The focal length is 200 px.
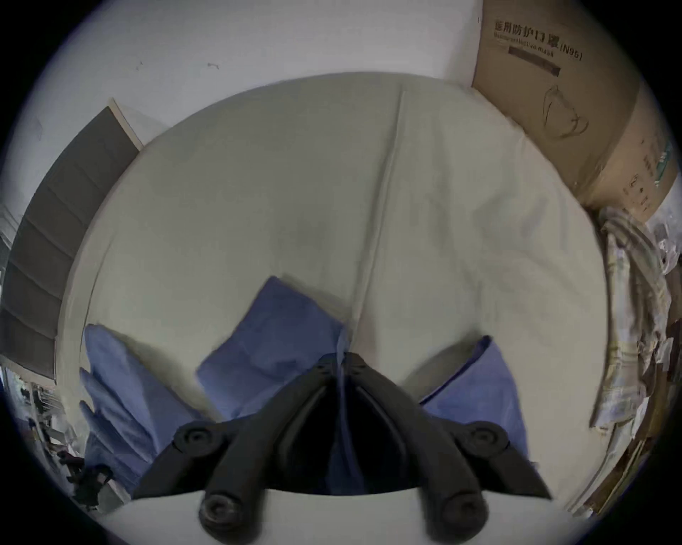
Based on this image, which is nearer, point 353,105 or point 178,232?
point 178,232

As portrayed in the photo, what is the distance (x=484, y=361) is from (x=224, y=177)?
13.29 inches

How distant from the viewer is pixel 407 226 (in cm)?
16.3

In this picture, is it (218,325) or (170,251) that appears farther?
(170,251)

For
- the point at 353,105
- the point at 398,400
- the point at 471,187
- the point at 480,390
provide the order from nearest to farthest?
the point at 398,400 < the point at 480,390 < the point at 471,187 < the point at 353,105

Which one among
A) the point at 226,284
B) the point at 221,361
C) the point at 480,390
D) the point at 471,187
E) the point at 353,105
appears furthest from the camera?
the point at 353,105

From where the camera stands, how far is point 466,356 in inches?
4.66

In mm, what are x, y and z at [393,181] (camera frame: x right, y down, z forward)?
(53, -92, 186)

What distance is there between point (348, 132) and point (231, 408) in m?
0.329

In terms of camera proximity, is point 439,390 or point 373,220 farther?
point 373,220

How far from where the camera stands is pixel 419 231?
16.1cm

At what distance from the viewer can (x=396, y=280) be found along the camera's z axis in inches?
5.73

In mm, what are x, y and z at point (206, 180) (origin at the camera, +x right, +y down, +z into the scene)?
(-193, -134, 229)

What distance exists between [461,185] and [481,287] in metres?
0.119

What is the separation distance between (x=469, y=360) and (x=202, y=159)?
1.474ft

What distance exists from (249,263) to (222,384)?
3.94 inches

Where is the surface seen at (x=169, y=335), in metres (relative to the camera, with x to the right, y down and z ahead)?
(-0.162, 0.059, 0.139)

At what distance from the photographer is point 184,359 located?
0.426ft

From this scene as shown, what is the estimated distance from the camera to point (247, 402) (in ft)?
0.362

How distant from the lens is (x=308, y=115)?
10.87 inches

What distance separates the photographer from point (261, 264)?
160 mm

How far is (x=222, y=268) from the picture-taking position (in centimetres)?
16.2

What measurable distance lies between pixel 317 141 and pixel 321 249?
173 mm
